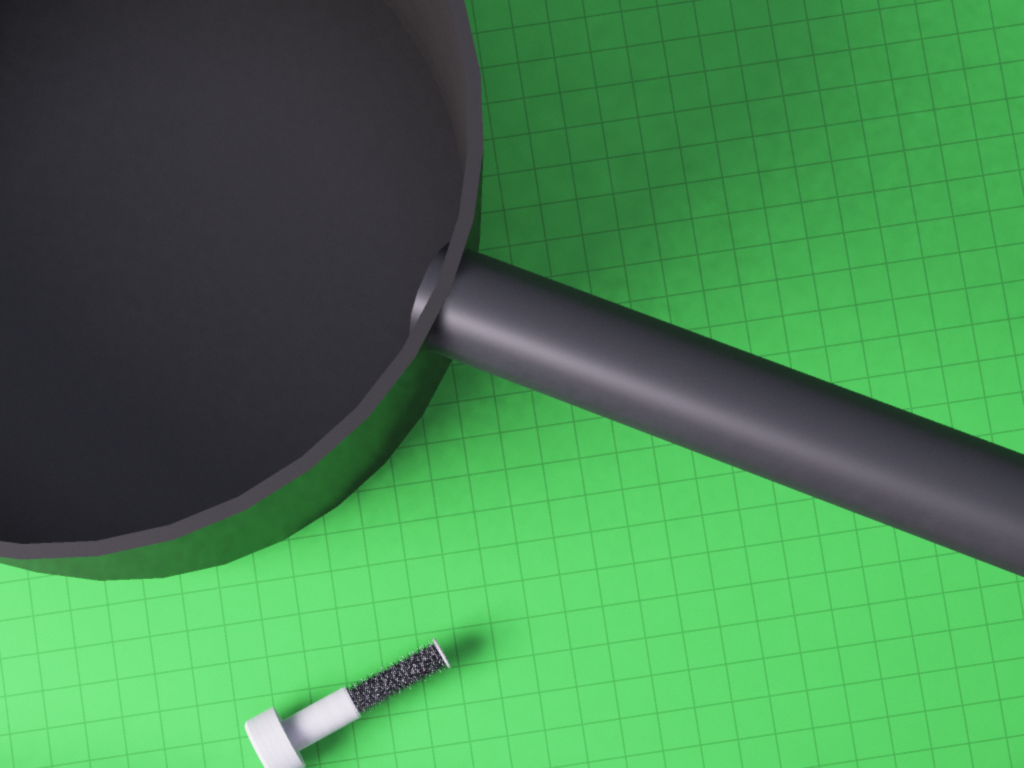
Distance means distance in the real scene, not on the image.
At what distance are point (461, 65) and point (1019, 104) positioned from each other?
155 mm

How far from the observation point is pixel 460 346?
1.759 feet

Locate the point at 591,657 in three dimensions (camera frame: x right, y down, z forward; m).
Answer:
(0.018, 0.062, 0.618)

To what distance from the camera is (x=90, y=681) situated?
618 millimetres

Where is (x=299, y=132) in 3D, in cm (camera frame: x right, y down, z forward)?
(-4.9, -5.8, 63.2)

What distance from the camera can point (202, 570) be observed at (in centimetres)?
62.1

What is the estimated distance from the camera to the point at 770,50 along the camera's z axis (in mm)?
638

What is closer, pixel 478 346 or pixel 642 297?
pixel 478 346

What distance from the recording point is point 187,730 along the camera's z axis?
0.616m

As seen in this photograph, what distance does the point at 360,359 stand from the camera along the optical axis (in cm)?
62.4

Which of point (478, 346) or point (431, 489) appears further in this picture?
point (431, 489)

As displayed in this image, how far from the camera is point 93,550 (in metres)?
0.527

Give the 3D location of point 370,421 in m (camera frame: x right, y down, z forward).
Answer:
(-0.028, 0.007, 0.539)

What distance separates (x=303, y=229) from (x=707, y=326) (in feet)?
0.312

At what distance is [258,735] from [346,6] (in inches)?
6.65

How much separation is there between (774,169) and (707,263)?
2.7 centimetres

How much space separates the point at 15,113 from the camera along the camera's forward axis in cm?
63.3

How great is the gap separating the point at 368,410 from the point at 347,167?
114 mm

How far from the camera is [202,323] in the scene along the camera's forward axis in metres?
0.625

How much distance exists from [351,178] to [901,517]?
17.5cm
